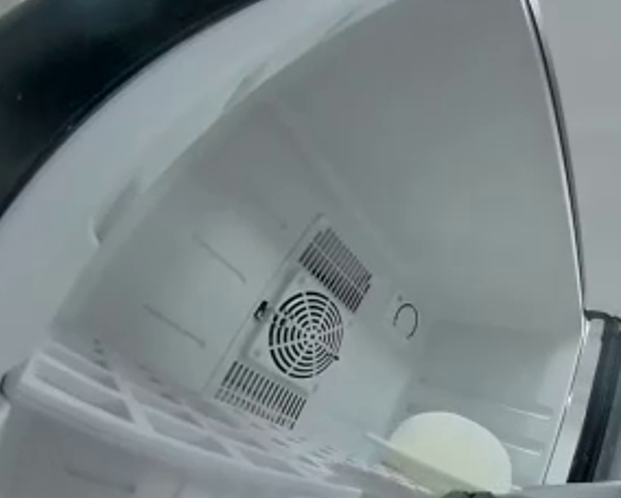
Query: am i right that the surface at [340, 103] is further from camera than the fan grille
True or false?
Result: False
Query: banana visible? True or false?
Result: False
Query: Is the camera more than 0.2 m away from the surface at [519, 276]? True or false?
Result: True
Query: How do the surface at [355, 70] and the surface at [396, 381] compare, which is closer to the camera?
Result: The surface at [355, 70] sits closer.
